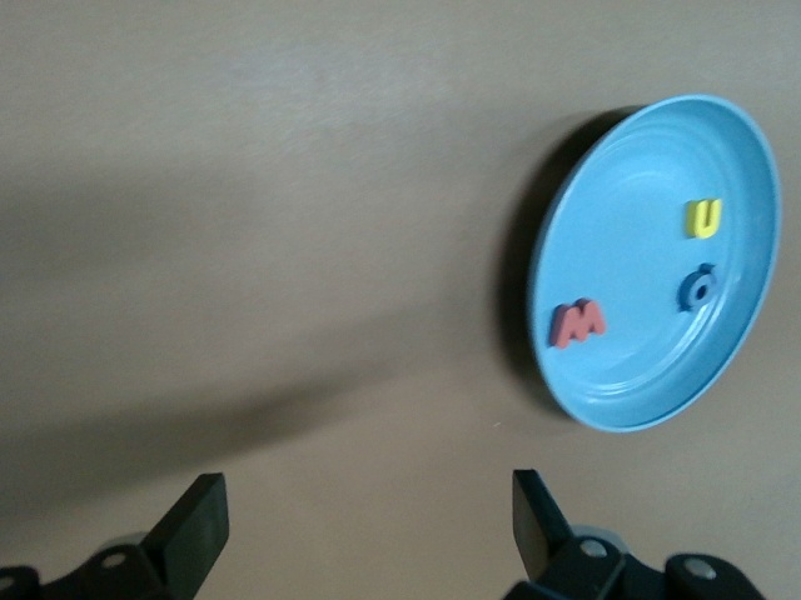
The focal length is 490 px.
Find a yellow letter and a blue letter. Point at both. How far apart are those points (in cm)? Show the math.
Yellow letter: at (706, 216), depth ≈ 30.0 cm
Blue letter: at (696, 289), depth ≈ 31.1 cm
Difference across the image ≈ 4.5 cm
Depth difference = 31.1 - 30.0 = 1.1 cm
Straight-line distance = √(difference across the image² + depth difference²) = √(4.5² + 1.1²) = 4.6 cm
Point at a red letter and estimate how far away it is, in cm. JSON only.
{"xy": [578, 323], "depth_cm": 27.6}
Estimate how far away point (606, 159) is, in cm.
25.8
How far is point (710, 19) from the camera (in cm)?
27.1
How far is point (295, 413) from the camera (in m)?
0.23
